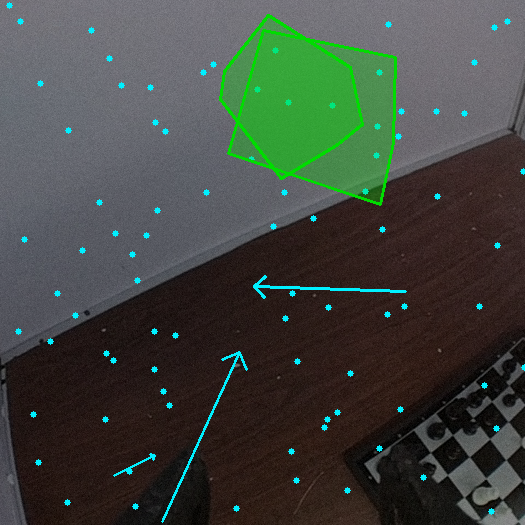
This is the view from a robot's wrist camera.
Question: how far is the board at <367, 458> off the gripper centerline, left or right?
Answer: 7.8 centimeters right

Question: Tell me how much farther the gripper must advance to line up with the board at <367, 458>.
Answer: 17.5 centimeters

